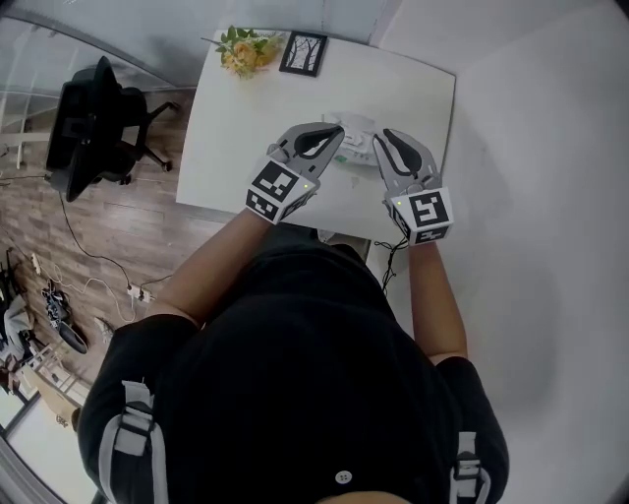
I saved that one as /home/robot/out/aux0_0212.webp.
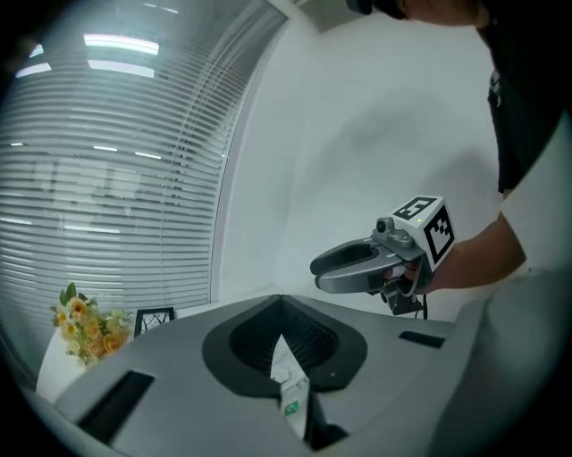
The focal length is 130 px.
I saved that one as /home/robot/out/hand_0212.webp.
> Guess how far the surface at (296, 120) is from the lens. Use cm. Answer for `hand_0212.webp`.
About 55.0 centimetres.
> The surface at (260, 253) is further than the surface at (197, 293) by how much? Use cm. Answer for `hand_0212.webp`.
About 15.3 centimetres.
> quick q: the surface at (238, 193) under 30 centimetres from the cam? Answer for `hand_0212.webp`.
No.
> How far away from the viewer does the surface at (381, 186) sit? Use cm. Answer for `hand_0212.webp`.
About 35.9 centimetres.
